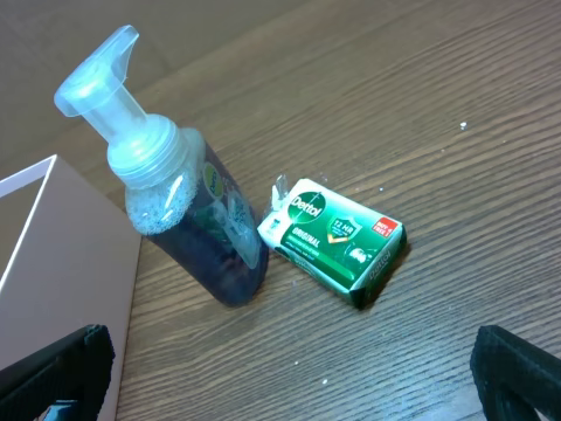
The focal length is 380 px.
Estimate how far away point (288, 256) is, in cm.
25.6
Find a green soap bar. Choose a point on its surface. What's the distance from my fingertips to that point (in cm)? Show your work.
Where the fingertips would meet: pixel (285, 348), depth ≈ 9.5 cm
Green soap bar: pixel (330, 234), depth ≈ 23.9 cm
Ahead = object depth - fingertip depth = 23.9 - 9.5 = 14.4 cm
Right of the fingertips ≈ 2.8 cm
Down from the fingertips ≈ -1.9 cm
Straight-line distance = sqrt(ahead^2 + right^2 + down^2) = sqrt(14.4^2 + 2.8^2 + (-1.9)^2) = 14.8 cm
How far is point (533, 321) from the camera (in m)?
0.191
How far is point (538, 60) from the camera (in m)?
0.300
